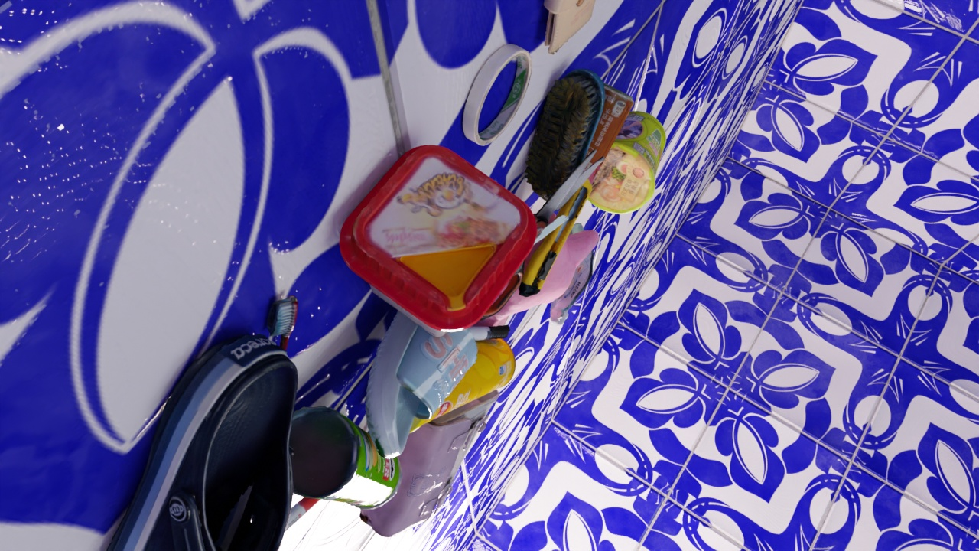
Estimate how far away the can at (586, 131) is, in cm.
82.2
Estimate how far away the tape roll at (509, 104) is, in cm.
58.6
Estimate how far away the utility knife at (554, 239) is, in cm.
78.8
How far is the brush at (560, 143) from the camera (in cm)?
74.3
